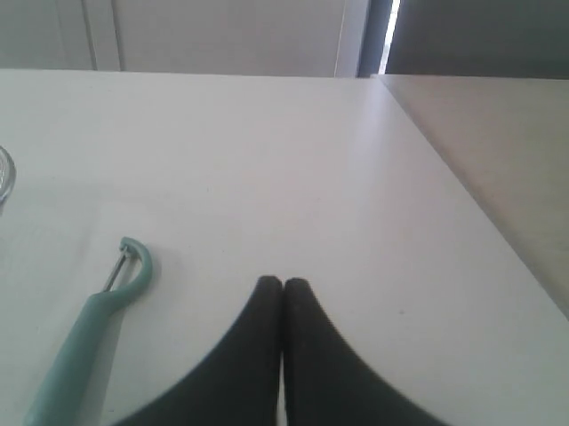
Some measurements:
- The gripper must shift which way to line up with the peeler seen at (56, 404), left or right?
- left
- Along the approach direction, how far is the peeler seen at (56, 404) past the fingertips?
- ~8.2 centimetres
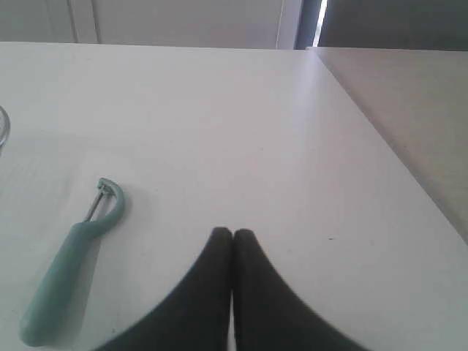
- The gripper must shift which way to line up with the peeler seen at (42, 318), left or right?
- left
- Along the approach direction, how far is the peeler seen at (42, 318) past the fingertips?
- ~8.3 centimetres
